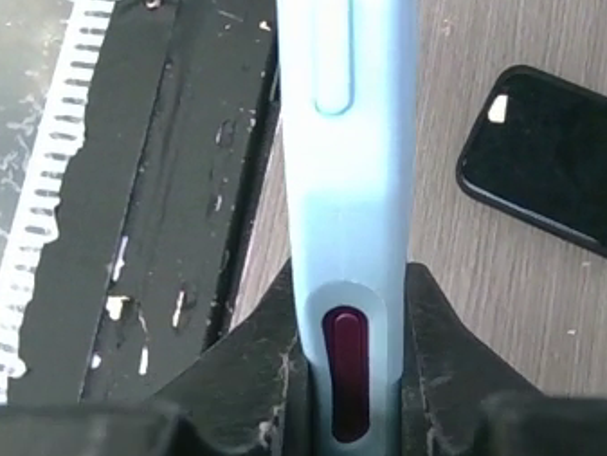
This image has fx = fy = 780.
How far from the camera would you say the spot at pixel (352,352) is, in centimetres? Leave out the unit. 8.8
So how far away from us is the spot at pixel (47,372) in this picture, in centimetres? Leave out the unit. 43.6
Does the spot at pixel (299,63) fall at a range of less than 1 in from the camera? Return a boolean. False
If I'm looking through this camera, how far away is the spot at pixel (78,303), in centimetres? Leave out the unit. 43.9
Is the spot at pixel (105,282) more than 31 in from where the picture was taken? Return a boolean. False
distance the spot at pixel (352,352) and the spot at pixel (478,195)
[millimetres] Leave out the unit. 317
